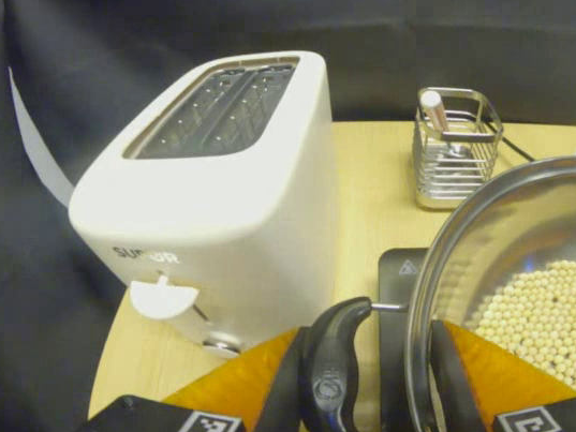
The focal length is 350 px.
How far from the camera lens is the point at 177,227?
138mm

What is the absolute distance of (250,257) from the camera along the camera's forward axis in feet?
0.49

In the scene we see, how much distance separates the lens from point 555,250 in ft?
0.65

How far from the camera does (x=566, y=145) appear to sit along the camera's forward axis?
37.1 centimetres

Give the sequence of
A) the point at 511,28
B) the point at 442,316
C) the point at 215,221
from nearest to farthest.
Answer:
the point at 215,221 → the point at 442,316 → the point at 511,28

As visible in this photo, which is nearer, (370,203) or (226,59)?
(226,59)

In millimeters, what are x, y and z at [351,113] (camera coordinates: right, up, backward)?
(89, 170, -471)

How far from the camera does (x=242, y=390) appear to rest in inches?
4.02

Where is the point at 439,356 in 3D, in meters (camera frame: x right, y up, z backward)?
(0.054, -0.063, -0.113)

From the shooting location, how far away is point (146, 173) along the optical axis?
164 millimetres

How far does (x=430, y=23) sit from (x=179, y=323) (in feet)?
1.49

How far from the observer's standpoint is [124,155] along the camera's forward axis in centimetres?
18.6

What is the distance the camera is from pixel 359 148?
1.417ft

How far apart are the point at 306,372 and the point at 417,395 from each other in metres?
0.04

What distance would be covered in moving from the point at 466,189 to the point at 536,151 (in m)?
0.18

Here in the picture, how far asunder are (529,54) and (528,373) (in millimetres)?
487

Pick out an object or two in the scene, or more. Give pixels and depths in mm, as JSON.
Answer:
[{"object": "black side handle", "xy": [330, 380], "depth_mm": 113}, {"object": "white toaster", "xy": [225, 199], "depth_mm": 141}]

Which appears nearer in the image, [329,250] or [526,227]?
[526,227]
